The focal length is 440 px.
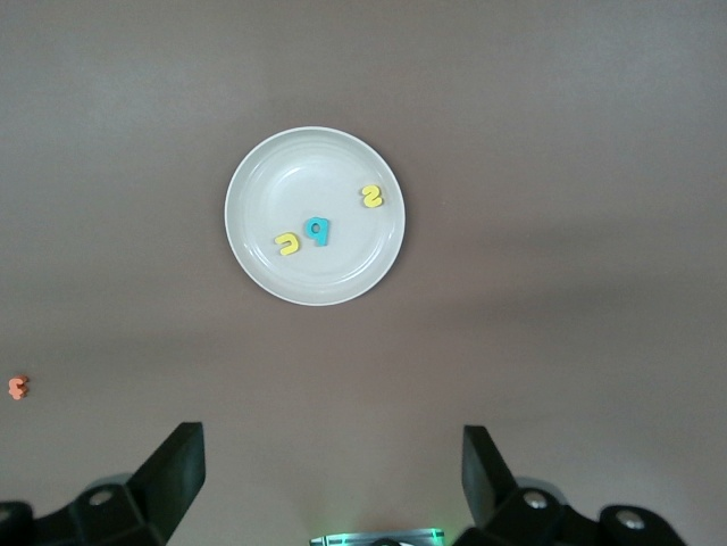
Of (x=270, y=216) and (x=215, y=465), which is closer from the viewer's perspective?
(x=270, y=216)

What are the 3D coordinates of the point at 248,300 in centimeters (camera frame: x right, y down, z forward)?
(-14.4, 3.2, 53.6)

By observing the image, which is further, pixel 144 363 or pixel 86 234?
pixel 144 363

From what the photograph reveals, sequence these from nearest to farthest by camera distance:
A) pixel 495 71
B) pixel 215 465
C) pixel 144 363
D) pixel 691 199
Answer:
pixel 495 71, pixel 691 199, pixel 144 363, pixel 215 465

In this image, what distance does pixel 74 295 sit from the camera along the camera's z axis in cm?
53.2

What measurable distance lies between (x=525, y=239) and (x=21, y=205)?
586 mm

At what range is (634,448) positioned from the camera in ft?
1.957

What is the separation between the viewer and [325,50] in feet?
1.504

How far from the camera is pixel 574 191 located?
19.73 inches

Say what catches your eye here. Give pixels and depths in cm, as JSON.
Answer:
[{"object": "beige plate", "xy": [319, 159], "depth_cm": 48.5}]

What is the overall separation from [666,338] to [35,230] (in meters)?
0.779

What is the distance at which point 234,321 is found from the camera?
0.544 meters

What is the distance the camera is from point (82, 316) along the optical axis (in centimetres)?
54.0

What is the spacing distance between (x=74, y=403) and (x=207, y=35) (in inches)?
19.20

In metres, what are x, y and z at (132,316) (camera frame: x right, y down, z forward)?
(-0.290, 0.052, 0.541)

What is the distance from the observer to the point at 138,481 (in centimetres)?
11.4

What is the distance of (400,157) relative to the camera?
0.490 m

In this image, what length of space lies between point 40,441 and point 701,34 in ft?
3.069
